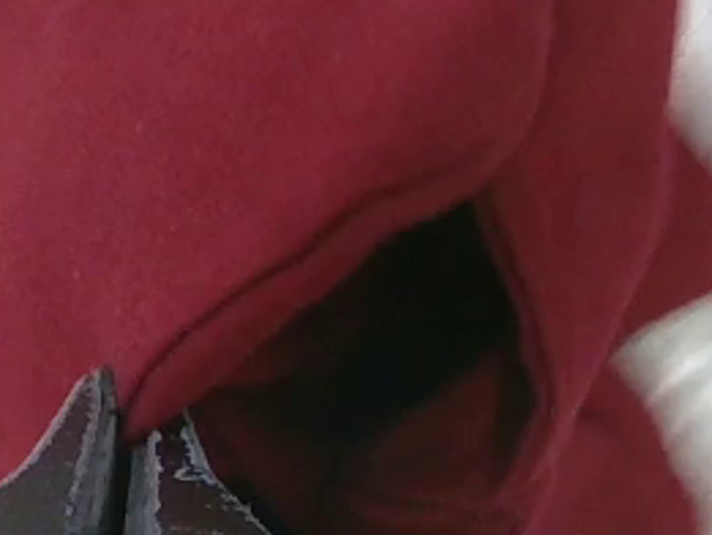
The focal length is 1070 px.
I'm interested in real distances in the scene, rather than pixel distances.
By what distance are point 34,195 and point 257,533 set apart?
87 mm

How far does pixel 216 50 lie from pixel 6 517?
87 millimetres

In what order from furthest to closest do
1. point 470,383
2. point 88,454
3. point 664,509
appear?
1. point 664,509
2. point 470,383
3. point 88,454

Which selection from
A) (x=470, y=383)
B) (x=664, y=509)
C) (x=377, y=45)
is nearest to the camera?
(x=377, y=45)

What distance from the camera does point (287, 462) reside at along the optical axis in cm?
19.1

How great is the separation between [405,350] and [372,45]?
0.224 feet

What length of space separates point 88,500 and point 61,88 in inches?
3.61

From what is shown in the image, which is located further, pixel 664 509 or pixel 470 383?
pixel 664 509

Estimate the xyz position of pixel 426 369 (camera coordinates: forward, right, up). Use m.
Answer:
(0.194, 0.012, -0.018)

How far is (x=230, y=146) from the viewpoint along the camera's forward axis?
0.486 feet

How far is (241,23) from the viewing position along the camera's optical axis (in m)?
0.158

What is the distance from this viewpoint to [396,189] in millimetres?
146

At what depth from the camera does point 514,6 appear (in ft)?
0.488

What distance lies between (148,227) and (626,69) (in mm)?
76

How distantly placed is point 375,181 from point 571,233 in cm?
3.9

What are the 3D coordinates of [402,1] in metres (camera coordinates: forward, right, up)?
(0.150, 0.006, 0.036)

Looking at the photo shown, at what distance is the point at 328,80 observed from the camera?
14.8 centimetres

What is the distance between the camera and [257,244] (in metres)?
0.141

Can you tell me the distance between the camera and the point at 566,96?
0.544 feet

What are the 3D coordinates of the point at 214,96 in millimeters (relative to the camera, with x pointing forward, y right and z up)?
(153, -20, 24)

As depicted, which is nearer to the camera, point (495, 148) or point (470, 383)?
point (495, 148)

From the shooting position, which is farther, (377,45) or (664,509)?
(664,509)

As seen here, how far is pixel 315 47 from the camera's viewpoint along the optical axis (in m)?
0.151
